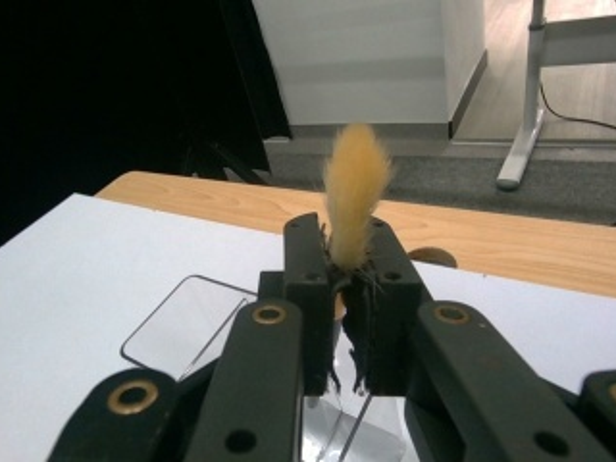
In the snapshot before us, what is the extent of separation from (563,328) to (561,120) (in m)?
1.734

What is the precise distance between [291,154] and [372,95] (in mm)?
467

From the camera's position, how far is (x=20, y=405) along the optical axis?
1.108ft

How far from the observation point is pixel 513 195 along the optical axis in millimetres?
1422

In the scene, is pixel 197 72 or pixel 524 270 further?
pixel 197 72

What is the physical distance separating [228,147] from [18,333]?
126.2 centimetres

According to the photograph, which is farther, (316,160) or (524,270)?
(316,160)

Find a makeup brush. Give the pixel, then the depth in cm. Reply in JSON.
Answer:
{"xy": [355, 193], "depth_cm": 8.3}

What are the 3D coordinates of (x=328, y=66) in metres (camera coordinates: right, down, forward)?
(0.086, -0.711, 1.806)

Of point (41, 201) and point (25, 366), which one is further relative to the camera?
point (41, 201)

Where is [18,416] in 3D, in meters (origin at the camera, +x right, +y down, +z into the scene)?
(-0.235, 0.151, 0.329)

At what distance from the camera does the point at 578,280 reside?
32.7 centimetres

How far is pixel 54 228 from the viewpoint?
561 millimetres

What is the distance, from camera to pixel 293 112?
204.4cm

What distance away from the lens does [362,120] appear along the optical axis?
1.912 metres

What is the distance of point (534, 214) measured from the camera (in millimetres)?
1333

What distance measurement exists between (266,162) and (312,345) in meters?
1.558

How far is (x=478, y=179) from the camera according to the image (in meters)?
1.530
